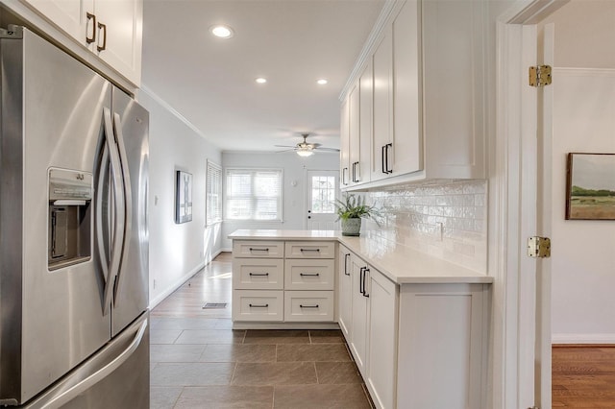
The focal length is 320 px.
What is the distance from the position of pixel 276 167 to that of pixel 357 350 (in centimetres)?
607

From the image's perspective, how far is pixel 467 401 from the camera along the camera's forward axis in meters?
1.52

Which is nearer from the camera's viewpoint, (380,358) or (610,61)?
(380,358)

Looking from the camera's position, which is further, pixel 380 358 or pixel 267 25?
pixel 267 25

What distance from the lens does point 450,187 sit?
192cm

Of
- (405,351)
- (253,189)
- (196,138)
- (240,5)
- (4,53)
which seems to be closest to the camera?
(4,53)

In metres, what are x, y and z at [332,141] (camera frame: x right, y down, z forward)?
(0.51, -1.30, 6.57)

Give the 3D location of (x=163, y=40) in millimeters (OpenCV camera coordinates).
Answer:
(-1105, -1261, 2441)

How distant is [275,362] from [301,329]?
66 cm

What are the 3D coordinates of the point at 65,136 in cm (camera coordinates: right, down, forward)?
(-74, -21, 98)

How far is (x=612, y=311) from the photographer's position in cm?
287

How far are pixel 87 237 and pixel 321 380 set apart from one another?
1.87 metres

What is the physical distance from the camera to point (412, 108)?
5.34 feet

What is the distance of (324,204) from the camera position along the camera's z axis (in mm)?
8023

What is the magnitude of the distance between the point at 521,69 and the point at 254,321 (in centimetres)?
285

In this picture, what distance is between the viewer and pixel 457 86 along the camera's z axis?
5.14 ft

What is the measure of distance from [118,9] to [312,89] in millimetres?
2388

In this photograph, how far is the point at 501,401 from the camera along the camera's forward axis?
142 centimetres

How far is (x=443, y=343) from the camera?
4.97ft

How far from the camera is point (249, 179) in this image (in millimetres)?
7918

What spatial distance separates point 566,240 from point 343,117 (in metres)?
2.41

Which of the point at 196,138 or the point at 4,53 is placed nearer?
the point at 4,53

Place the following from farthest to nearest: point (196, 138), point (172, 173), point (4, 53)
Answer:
1. point (196, 138)
2. point (172, 173)
3. point (4, 53)
